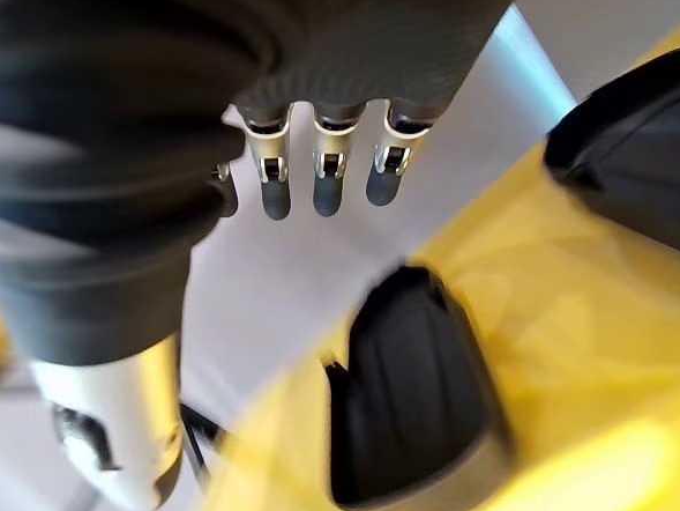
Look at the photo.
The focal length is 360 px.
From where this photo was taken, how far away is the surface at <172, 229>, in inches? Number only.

2.3

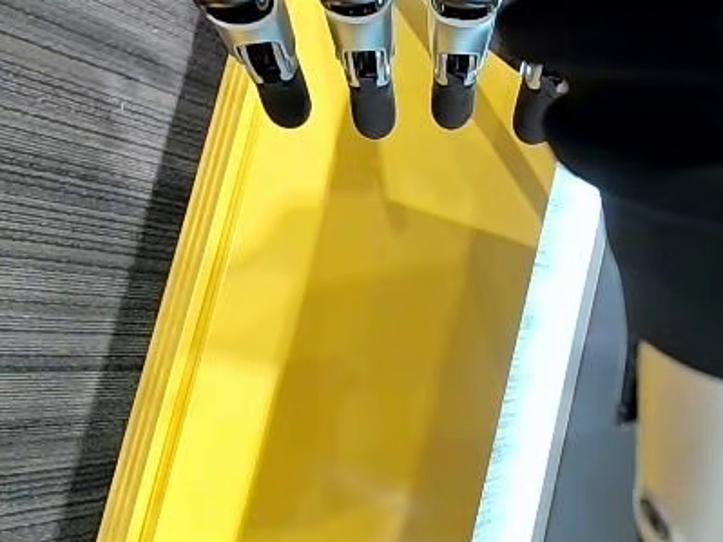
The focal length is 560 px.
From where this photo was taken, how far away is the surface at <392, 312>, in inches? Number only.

19.4

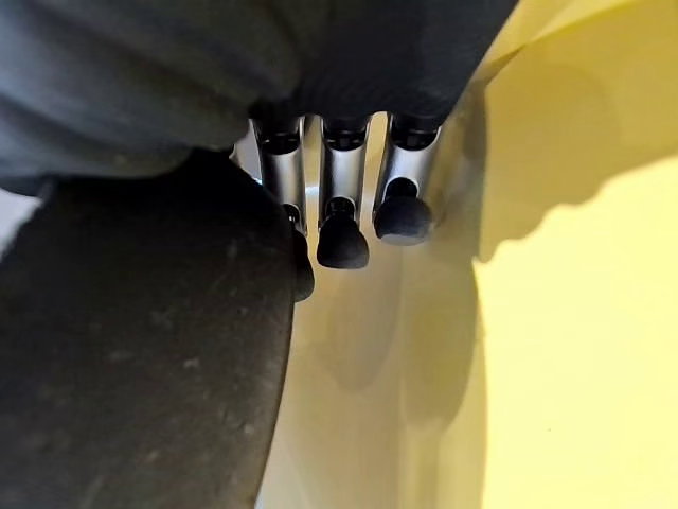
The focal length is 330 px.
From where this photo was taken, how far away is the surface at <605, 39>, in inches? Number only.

3.9

